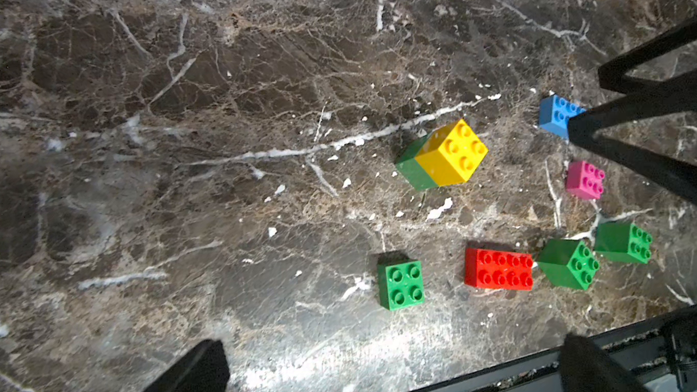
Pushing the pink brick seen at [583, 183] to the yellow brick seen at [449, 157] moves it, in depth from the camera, closer
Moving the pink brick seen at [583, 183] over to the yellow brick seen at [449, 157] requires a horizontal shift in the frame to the left.
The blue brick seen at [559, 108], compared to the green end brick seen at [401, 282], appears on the right side in the image.
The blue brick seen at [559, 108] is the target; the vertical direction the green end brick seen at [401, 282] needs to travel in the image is up.
